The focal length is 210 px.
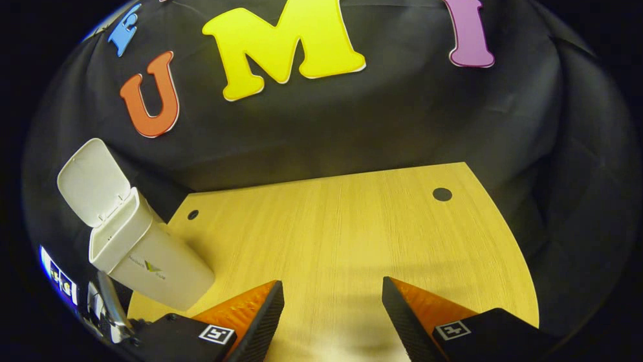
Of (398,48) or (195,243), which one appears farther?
(195,243)

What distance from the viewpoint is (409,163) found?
0.62m

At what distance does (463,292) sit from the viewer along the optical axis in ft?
0.91

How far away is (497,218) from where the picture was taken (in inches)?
14.91

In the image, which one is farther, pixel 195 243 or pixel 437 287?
pixel 195 243

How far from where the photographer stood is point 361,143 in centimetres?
57.6

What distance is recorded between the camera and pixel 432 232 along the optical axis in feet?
1.38

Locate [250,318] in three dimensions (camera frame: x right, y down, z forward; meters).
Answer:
(-0.042, 0.086, 0.087)

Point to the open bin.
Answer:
(140, 255)

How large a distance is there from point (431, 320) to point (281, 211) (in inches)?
21.89

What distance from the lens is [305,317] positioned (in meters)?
0.32

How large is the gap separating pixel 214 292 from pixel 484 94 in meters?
0.93

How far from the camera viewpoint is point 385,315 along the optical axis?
0.961 ft

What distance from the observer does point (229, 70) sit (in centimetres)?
43.3

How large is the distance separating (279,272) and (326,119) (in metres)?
0.45

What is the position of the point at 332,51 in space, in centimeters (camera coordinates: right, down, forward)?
(2.0, -34.2, 39.5)

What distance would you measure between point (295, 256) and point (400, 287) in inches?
14.82

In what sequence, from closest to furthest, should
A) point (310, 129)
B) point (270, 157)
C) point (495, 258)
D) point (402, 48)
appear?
point (495, 258), point (402, 48), point (310, 129), point (270, 157)
